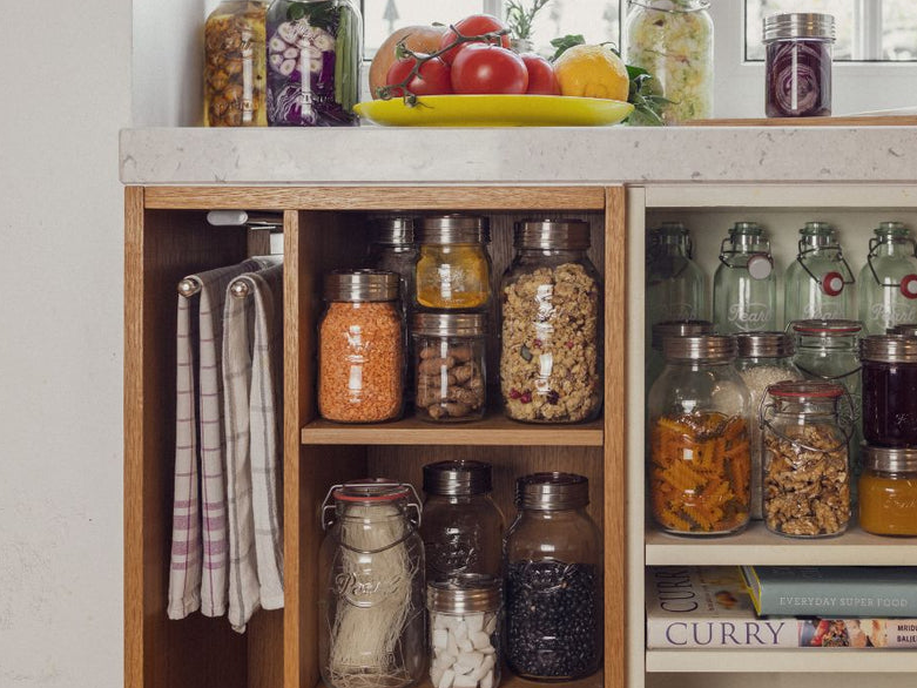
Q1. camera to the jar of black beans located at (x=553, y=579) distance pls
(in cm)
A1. 154.2 centimetres.

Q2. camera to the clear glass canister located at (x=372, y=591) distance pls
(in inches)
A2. The depth is 60.3 inches.

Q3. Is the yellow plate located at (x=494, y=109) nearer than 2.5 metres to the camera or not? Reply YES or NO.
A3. YES

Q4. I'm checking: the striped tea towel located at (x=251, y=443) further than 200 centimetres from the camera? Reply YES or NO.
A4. NO

